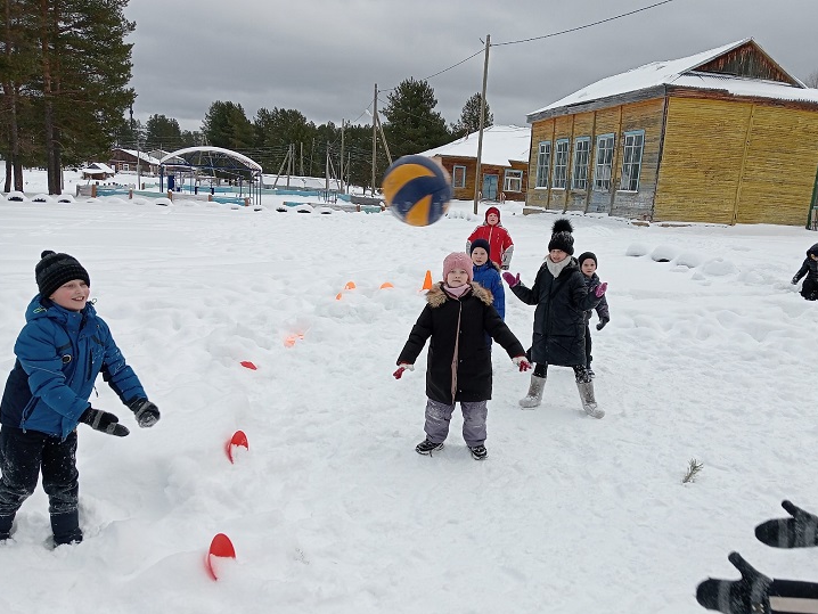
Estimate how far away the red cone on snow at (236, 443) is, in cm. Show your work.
Opposite edges: (225, 454), (246, 435)
True span ≈ 21.3 cm
Span in pixels = √((246 − 225)² + (454 − 435)²) = 28 px
Focal length ≈ 620 px
Depth = focal length × true span / span in pixels = 620 × 21.3 / 28 = 471.6 cm
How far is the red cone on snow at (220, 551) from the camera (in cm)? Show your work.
Opposite edges: (230, 539), (206, 569)
True span ≈ 20.8 cm
Span in pixels = √((230 − 206)² + (569 − 539)²) = 38 px
Depth = focal length × true span / span in pixels = 620 × 20.8 / 38 = 339.4 cm
